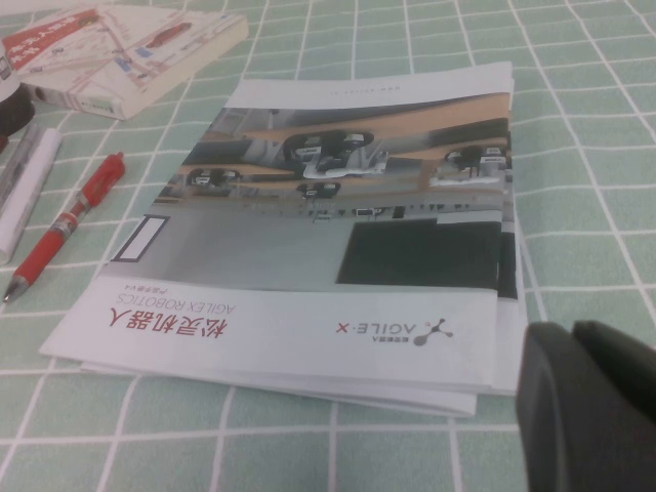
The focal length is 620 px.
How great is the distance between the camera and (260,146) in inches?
16.74

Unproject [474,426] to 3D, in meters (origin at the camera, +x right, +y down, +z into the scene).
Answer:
(0.062, 0.070, 0.250)

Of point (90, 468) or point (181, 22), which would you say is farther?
point (181, 22)

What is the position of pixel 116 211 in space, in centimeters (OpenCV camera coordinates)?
(-13.2, -2.7, 40.5)

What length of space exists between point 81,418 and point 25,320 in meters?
0.084

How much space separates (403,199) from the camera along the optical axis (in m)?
0.354

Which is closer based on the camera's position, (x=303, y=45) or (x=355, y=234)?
(x=355, y=234)

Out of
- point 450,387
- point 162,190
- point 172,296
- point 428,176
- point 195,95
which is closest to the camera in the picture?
point 450,387

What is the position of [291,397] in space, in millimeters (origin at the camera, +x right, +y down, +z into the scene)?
(-13, 65, 277)

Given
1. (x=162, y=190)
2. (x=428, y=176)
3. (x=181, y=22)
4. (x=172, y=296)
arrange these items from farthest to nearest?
(x=181, y=22), (x=162, y=190), (x=428, y=176), (x=172, y=296)

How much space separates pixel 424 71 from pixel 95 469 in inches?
15.03

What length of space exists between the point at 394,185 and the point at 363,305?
0.332ft

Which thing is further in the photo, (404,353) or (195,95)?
(195,95)

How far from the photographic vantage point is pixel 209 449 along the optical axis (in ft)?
0.853

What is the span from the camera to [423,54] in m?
0.523

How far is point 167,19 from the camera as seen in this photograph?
24.15 inches

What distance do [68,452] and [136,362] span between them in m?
0.047

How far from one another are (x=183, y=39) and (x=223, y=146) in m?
0.199

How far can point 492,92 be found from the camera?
42.7 cm

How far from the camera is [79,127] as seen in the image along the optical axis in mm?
503

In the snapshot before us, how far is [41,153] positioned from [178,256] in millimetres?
189

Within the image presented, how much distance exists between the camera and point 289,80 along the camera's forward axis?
515 millimetres

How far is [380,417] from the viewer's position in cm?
26.1
